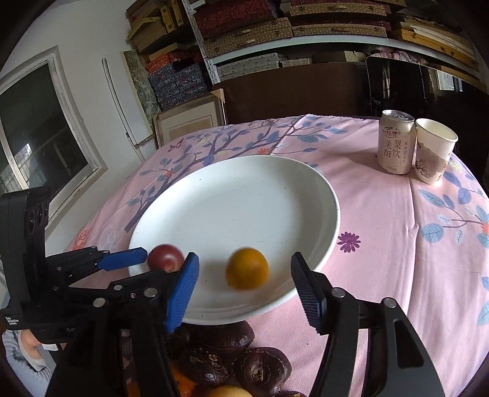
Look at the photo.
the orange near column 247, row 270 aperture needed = 3.6 cm
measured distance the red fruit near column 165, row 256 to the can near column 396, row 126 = 32.7 cm
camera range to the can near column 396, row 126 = 17.7 cm
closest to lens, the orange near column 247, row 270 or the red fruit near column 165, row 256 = The orange
